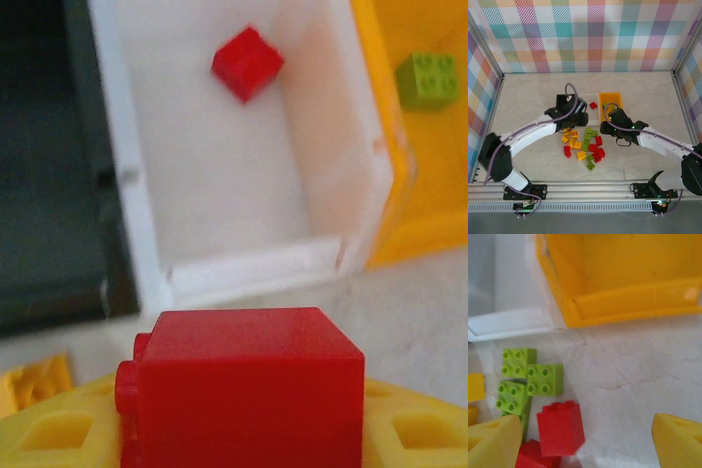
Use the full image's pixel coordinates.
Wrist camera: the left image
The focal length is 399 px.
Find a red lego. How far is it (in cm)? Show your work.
Location: (247, 63)
Opposite edges: (225, 85), (266, 43)
Size in pixels = sqrt((266 - 225)**2 + (85 - 43)**2) = 59 px
True size ~ 3.5 cm
Distance from the camera = focal length * true size / size in pixels = 399 * 3.5 / 59 = 23.7 cm
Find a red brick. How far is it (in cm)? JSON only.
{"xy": [242, 396], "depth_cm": 5.9}
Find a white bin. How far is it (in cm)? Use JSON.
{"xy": [242, 267], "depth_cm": 19.8}
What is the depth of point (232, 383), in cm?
5.9
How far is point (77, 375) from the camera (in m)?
0.214
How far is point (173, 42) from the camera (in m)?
0.251
